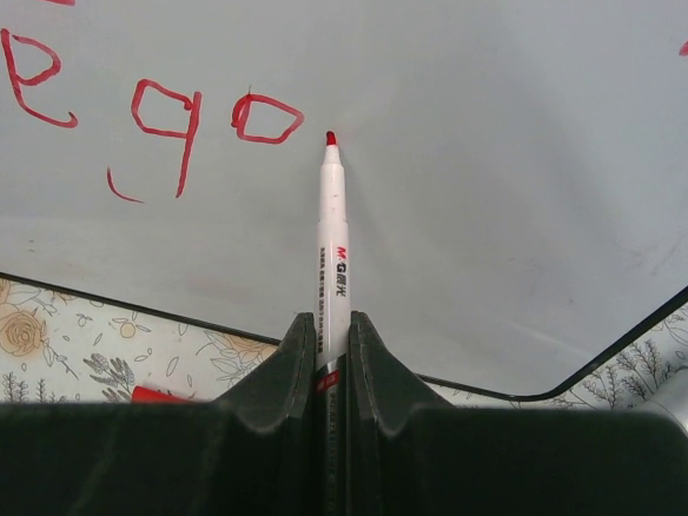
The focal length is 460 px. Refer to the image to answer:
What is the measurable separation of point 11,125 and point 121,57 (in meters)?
0.070

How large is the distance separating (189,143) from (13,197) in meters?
0.112

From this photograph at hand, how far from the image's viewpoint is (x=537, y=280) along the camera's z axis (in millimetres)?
199

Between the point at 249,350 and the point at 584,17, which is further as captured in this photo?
the point at 249,350

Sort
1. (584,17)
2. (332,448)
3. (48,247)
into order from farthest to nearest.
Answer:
(48,247)
(584,17)
(332,448)

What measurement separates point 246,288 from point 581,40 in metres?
0.181

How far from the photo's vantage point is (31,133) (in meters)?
0.185

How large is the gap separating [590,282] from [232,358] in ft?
0.645

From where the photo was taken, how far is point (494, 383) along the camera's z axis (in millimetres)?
275

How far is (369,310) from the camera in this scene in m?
0.234

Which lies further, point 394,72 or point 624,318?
point 624,318

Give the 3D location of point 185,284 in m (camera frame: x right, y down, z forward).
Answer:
(-0.086, 0.014, 0.250)

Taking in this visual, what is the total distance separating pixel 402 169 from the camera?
0.534 ft

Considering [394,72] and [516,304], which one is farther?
[516,304]

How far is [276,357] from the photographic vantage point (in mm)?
98

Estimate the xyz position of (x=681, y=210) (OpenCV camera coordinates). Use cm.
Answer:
(11.6, -1.6, 15.8)

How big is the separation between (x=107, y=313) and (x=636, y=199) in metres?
0.277

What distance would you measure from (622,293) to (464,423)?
0.646 ft

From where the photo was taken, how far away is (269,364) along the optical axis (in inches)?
3.70

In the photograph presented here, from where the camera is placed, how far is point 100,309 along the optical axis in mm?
278

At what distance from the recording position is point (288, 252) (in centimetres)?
21.4

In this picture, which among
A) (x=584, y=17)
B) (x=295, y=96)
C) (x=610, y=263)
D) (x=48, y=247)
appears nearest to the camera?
(x=584, y=17)

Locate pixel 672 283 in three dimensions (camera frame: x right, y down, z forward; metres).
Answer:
(0.133, 0.010, 0.186)
